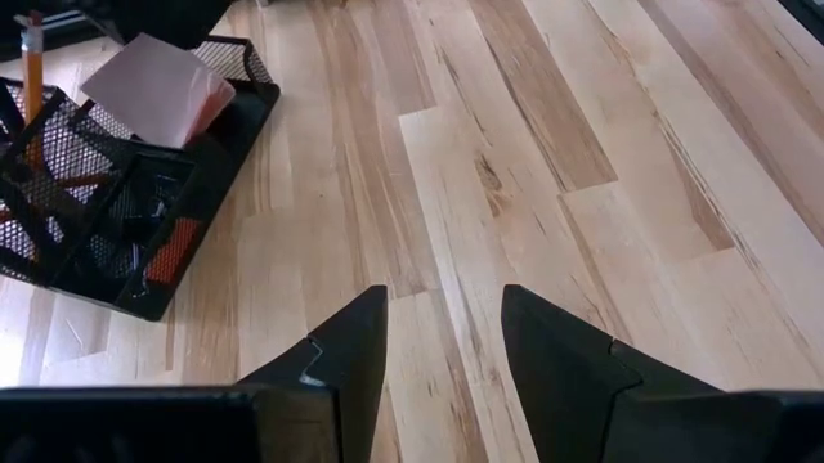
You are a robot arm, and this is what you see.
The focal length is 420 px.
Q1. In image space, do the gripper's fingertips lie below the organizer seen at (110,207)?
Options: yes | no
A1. yes

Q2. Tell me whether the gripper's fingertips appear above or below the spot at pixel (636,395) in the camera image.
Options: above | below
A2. above

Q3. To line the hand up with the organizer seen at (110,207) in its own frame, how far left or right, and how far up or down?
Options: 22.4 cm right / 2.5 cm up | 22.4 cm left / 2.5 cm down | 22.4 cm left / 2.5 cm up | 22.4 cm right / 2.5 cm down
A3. 22.4 cm left / 2.5 cm down

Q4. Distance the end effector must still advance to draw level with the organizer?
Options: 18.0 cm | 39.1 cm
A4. 18.0 cm

